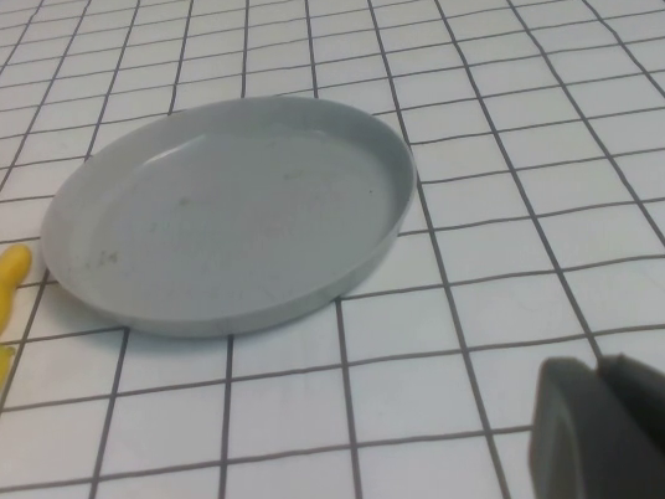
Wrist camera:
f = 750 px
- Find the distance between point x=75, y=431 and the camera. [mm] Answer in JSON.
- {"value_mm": 297}
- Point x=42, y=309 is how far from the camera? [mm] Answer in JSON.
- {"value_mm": 358}
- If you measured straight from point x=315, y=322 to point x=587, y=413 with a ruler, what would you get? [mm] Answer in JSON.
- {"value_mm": 240}
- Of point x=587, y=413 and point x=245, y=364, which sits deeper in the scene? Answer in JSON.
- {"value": "point x=245, y=364"}
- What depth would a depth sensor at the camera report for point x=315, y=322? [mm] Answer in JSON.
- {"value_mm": 329}
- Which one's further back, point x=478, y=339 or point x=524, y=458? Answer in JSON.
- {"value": "point x=478, y=339"}
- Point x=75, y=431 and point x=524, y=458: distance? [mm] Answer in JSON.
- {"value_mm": 173}
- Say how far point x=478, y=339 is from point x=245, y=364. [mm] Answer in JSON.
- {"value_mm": 97}
